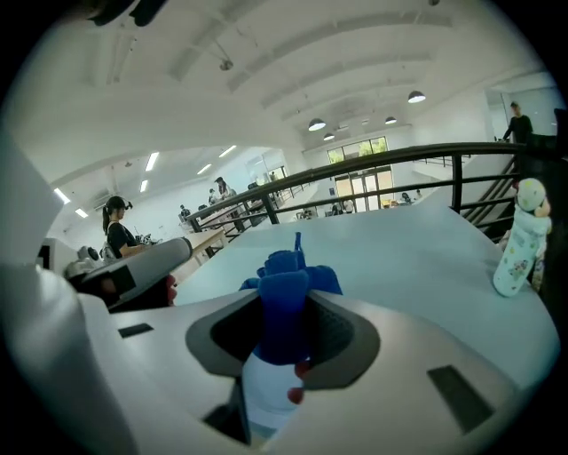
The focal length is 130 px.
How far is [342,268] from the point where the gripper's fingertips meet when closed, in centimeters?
32.4

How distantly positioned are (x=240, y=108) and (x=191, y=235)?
142.93 inches

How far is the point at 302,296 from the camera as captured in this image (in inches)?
3.45

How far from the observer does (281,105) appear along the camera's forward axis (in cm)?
387.3

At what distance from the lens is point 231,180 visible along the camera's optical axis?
6198 millimetres

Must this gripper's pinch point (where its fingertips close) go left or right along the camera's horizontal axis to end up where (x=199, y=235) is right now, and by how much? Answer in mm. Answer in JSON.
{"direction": "left", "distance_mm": 1015}

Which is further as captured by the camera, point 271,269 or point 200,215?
point 200,215

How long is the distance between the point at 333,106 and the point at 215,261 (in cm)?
669.4

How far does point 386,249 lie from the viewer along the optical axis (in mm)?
358

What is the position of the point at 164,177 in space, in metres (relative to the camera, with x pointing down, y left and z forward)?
(-1.767, 4.842, 4.142)

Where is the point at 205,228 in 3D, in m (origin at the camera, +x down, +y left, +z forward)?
(0.125, 1.261, 1.939)

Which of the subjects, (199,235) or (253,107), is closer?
(199,235)

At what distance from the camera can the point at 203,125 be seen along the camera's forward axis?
2101mm

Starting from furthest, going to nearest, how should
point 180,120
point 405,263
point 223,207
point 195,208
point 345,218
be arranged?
point 195,208 > point 180,120 > point 223,207 > point 345,218 > point 405,263

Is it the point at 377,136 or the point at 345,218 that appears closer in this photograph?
the point at 345,218

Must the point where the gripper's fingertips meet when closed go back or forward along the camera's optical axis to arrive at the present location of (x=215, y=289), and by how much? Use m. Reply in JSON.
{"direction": "forward", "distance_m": 0.332}

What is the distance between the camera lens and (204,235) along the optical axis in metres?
1.383

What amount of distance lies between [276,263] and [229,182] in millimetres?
6993

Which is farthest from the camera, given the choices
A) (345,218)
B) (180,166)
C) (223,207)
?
(180,166)

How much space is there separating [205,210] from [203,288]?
4.442 ft

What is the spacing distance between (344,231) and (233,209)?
257.8 cm

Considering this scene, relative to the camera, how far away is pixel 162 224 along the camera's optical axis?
436.6cm

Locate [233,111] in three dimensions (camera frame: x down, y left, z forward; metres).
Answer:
(-2.860, 1.322, 2.765)

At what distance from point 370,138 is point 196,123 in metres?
7.299

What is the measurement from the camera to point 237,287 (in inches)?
16.58

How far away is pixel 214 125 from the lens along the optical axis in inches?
91.56

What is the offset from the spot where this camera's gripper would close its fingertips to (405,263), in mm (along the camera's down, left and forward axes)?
(63, -336, 172)
